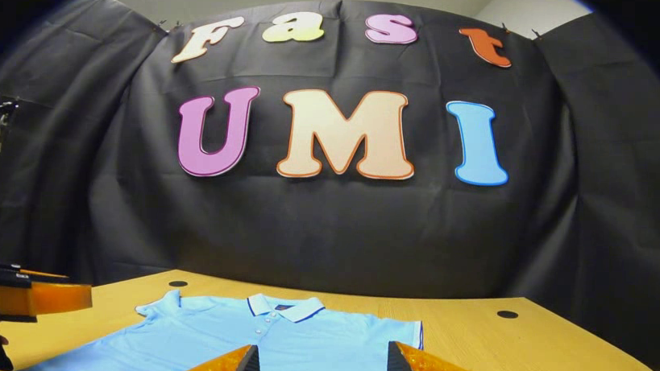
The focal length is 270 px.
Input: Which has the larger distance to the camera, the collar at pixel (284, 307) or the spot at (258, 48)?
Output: spot at (258, 48)
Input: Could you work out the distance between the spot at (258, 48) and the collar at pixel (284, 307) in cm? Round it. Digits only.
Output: 92
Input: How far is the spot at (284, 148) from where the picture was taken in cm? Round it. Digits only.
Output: 69
